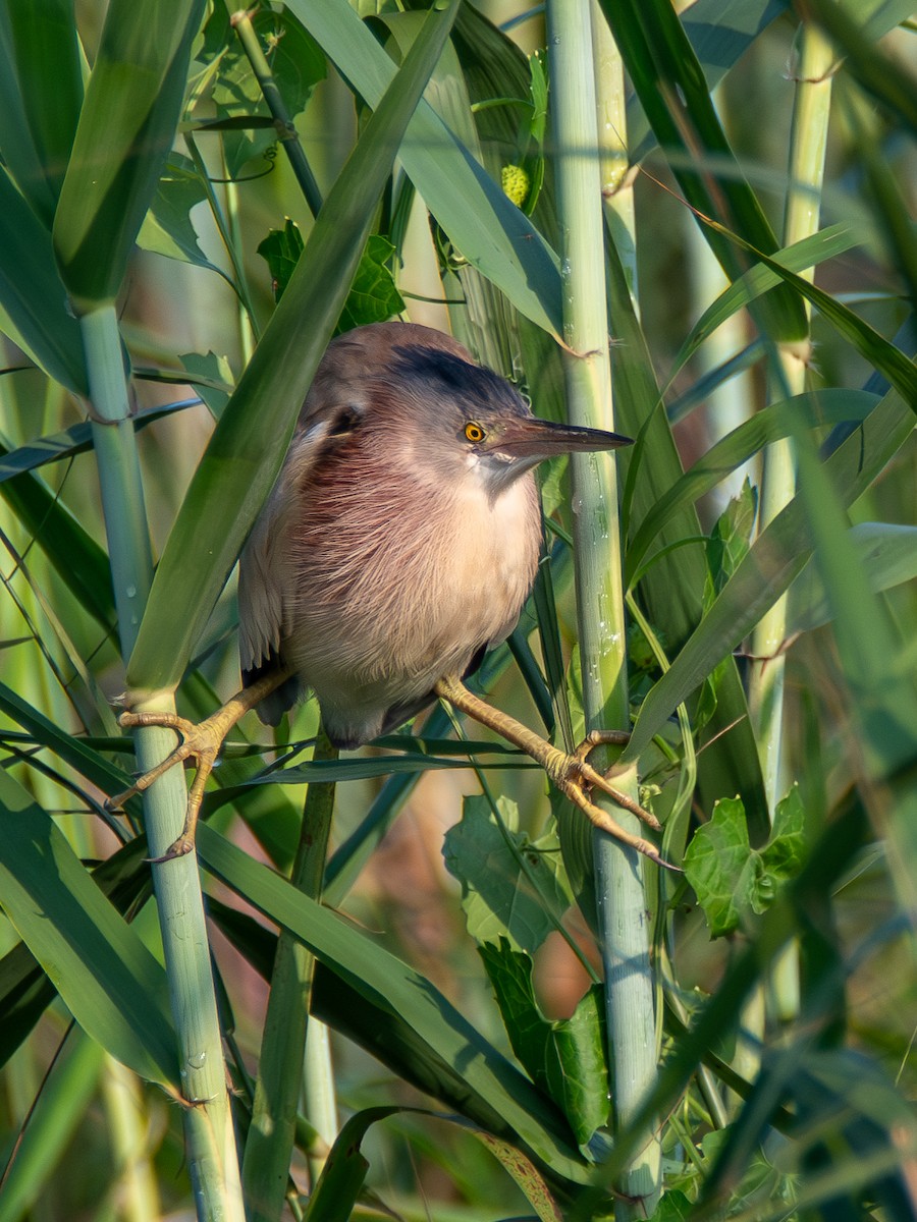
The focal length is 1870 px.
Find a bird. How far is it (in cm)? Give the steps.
Pixel: (393, 556)
Edges: (189, 849), (457, 341)
Span in pixels = sqrt((457 - 189)**2 + (849 - 341)**2) = 574 px
Physical span ~ 23.9 cm
Distance from the camera = focal length * physical span / span in pixels = 1870 * 23.9 / 574 = 77.9 cm
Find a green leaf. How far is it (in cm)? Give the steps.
Pixel: (680, 561)
Edges: (611, 248), (753, 839)
Span in pixels = sqrt((753 - 611)**2 + (839 - 248)**2) = 608 px
Physical span ~ 21.7 cm
Distance from the camera = focal length * physical span / span in pixels = 1870 * 21.7 / 608 = 66.7 cm
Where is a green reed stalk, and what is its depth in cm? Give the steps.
Pixel: (777, 454)
Edges: (777, 1012), (807, 30)
Span in pixels = sqrt((807 - 777)**2 + (1012 - 30)**2) = 982 px
Physical span ~ 35.9 cm
Distance from the camera = focal length * physical span / span in pixels = 1870 * 35.9 / 982 = 68.4 cm
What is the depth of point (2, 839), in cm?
58.9
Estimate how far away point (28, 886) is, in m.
0.59
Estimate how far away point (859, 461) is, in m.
0.54
